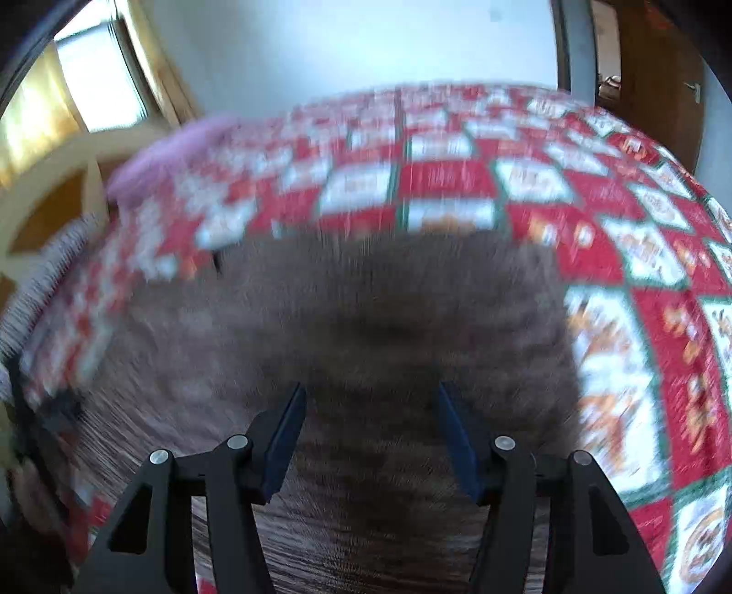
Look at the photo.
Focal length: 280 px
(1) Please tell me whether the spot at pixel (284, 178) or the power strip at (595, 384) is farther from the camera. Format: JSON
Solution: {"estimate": null}
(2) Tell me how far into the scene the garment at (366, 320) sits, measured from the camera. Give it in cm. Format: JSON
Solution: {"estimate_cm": 16.3}
